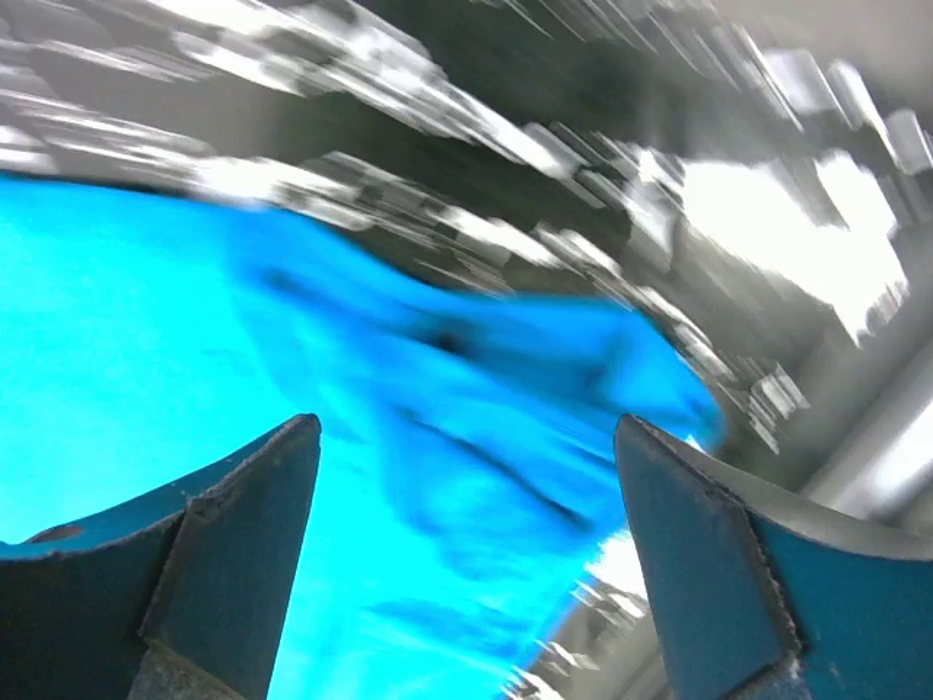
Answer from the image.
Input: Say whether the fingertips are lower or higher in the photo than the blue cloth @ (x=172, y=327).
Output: In the photo, the fingertips appear lower than the blue cloth @ (x=172, y=327).
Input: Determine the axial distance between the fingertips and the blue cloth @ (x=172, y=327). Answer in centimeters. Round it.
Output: About 11cm along the axis.
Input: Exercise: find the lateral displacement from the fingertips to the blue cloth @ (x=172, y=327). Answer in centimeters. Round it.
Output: Maybe 14cm left.
